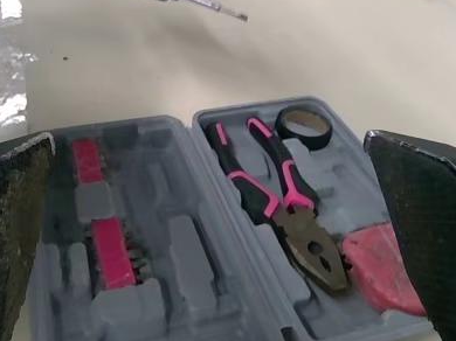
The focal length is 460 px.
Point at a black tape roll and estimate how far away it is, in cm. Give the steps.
Position in the image: (291, 116)
Edges: (278, 120), (330, 137)
Span in the image = √((330 − 278)² + (137 − 120)²) = 55 px
Real span ≈ 4.1 cm
Distance from the camera = focal length × real span ÷ span in the image = 460 × 4.1 ÷ 55 = 34.3 cm
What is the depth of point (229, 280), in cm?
25.1
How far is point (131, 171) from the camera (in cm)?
32.6
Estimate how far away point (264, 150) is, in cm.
34.2
